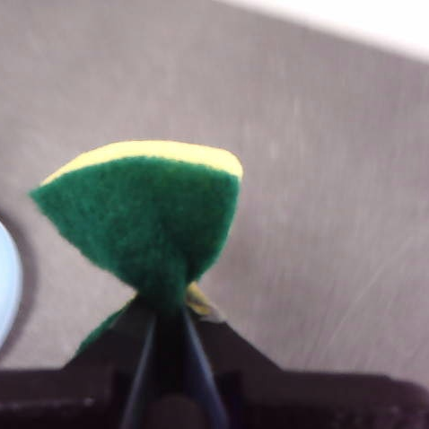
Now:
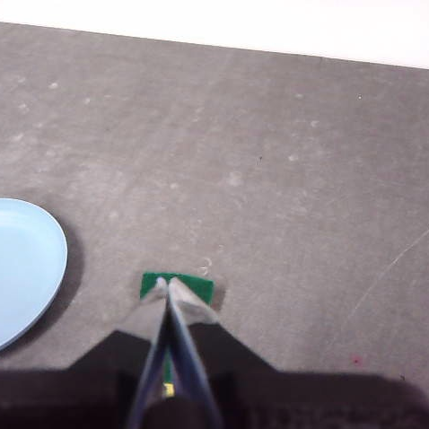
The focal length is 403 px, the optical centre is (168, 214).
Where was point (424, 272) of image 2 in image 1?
[404, 297]
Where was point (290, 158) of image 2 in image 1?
[272, 151]
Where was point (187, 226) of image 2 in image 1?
hidden
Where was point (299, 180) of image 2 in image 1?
[281, 180]
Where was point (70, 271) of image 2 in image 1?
[20, 285]
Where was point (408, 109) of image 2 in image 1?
[393, 102]
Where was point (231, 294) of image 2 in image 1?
hidden
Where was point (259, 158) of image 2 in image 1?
[239, 148]
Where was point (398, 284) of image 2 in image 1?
[379, 311]
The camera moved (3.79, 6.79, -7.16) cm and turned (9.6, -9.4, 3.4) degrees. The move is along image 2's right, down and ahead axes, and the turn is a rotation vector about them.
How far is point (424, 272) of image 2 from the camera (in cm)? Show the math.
In image 1: (404, 297)
Lens distortion: small
With the camera's turn undone = (404, 297) rotated by (-9.6, 9.4, -3.4) degrees = (527, 367)
Shift in x = 527 - 424 = 103 px
Pixels from centre = 527 - 168 = 359 px
Depth = (focal length * move right - pixels from centre * move ahead) / shift = (403 * 3.79 - 359 * (-7.16)) / 103 = (1527.37 - (-2570.44)) / 103 = 4097.81 / 103 = 39.8 cm
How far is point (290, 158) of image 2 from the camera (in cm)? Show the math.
In image 1: (272, 151)
Lens distortion: small
With the camera's turn undone = (272, 151) rotated by (-9.6, 9.4, -3.4) degrees = (342, 209)
Shift in x = 342 - 290 = 52 px
Pixels from centre = 342 - 168 = 174 px
Depth = (focal length * move right - pixels from centre * move ahead) / shift = (403 * 3.79 - 174 * (-7.16)) / 52 = (1527.37 - (-1245.84)) / 52 = 2773.21 / 52 = 53.3 cm
